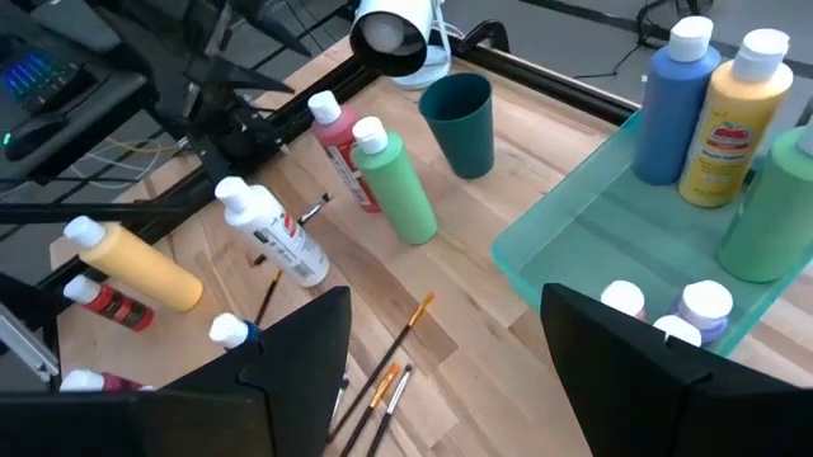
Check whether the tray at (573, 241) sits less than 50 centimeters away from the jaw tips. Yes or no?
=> Yes.
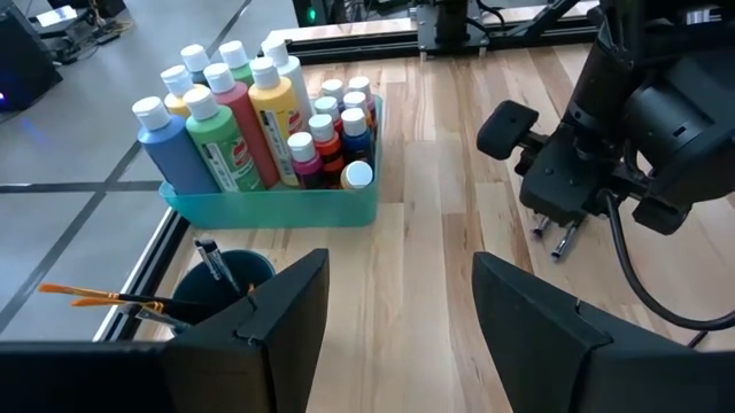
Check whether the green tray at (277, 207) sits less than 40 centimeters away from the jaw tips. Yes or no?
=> Yes.
